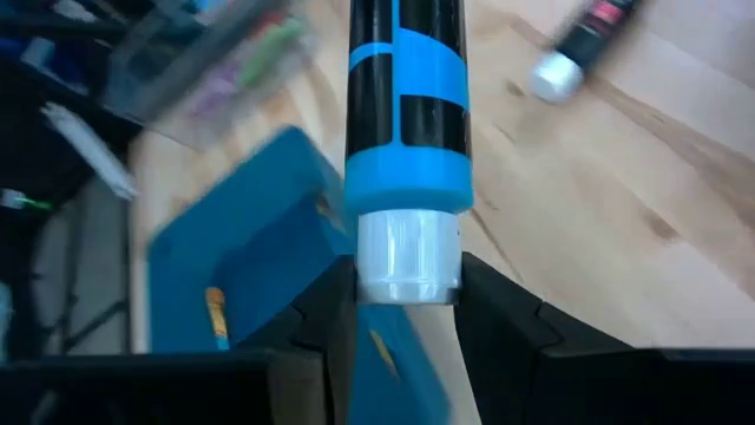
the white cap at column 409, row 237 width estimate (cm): 2.5
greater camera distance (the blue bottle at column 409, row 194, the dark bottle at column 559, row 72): dark bottle
